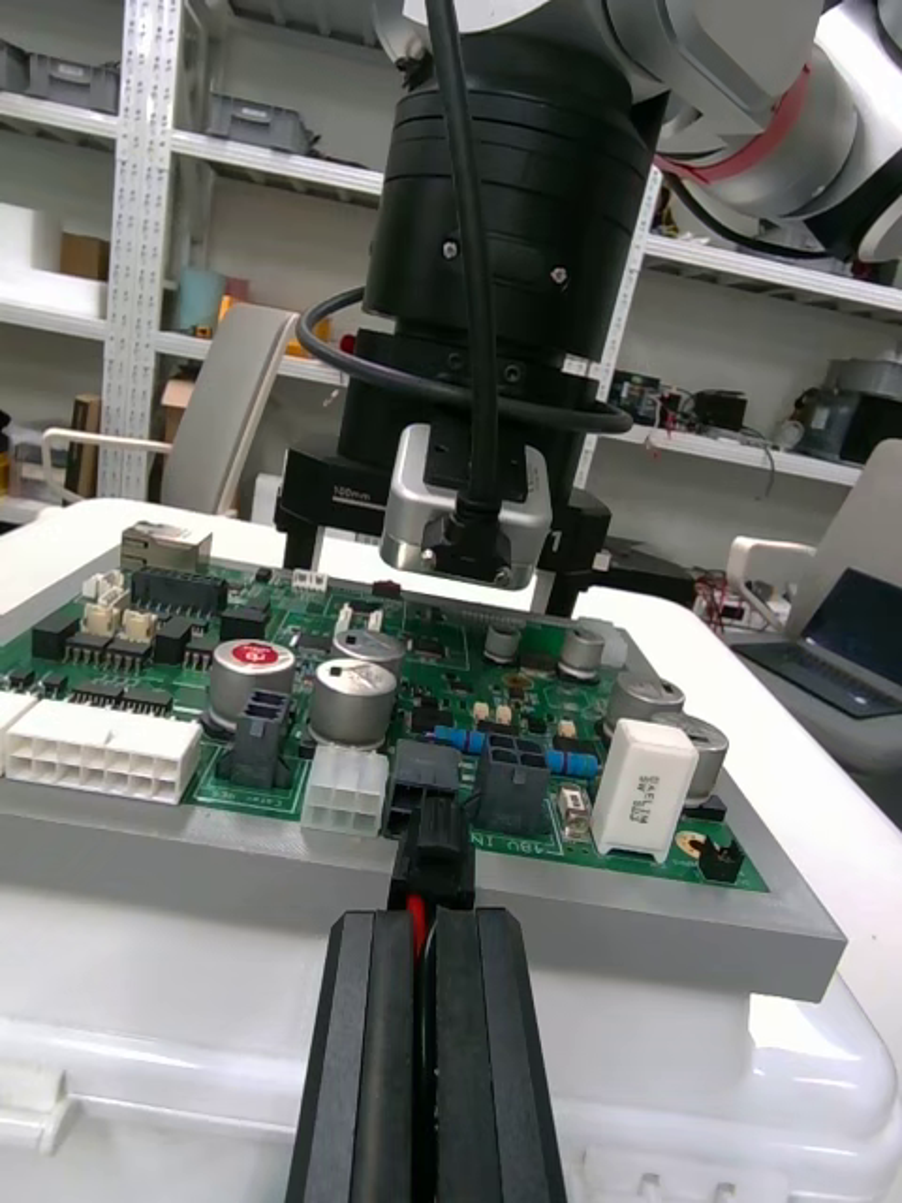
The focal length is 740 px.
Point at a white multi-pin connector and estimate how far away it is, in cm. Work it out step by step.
Location: (98, 750)
Edge pixels: (95, 791), (107, 709)
Span in the image = sqrt((107 - 95)^2 + (791 - 709)^2) = 83 px
Real span ≈ 1.6 cm
Depth = focal length * real span / span in the image = 740 * 1.6 / 83 = 14.3 cm
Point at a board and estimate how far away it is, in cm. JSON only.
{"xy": [547, 724], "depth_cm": 19.1}
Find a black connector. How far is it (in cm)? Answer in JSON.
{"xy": [421, 767], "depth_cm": 13.9}
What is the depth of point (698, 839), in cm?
14.8
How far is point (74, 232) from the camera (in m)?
2.577
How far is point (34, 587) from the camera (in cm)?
57.3
